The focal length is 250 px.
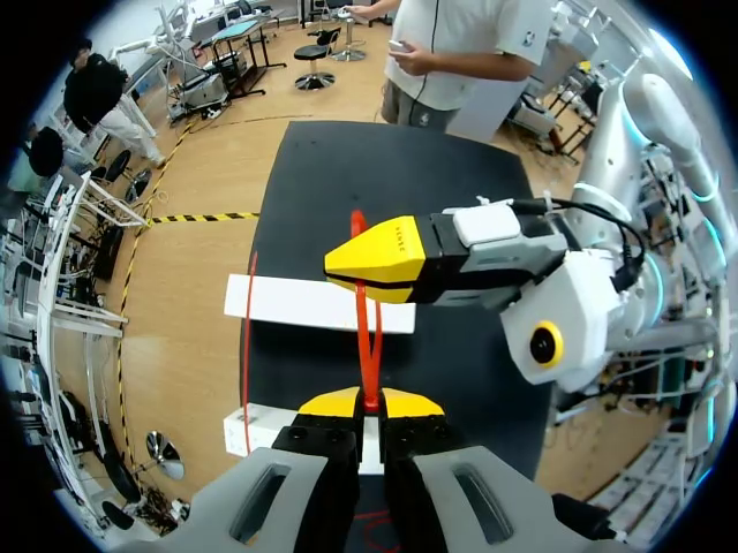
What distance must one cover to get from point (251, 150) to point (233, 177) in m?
0.257

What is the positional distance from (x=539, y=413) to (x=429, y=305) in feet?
1.289

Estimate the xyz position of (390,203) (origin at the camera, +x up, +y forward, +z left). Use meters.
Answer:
(0.171, 0.494, -0.033)

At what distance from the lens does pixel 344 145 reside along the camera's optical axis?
520 millimetres

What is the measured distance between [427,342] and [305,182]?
16.44 inches

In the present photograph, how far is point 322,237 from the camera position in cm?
46.2

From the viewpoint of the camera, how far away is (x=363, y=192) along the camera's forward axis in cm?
49.3

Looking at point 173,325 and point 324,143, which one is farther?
point 173,325

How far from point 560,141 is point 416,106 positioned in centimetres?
229.4

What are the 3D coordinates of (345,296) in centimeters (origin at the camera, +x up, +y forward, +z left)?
(-1.6, 33.1, 4.0)

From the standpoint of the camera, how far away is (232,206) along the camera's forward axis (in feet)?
4.174

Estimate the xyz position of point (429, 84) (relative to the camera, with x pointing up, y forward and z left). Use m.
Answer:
(0.584, 0.521, -0.160)

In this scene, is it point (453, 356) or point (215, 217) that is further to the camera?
point (215, 217)

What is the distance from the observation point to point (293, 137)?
1.686 feet

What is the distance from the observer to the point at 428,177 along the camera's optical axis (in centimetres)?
52.1

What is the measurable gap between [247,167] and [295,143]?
3.758 ft

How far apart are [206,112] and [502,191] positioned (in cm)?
243.7

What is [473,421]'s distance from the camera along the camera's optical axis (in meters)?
0.412

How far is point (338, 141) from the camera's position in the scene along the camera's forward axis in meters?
0.522

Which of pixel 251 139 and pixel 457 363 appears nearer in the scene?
pixel 457 363

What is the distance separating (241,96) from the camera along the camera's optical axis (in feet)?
4.933

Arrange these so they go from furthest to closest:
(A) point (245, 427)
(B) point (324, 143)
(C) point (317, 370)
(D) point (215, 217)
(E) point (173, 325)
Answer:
(D) point (215, 217)
(E) point (173, 325)
(B) point (324, 143)
(C) point (317, 370)
(A) point (245, 427)

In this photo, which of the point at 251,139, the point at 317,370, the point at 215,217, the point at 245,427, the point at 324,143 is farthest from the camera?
the point at 251,139
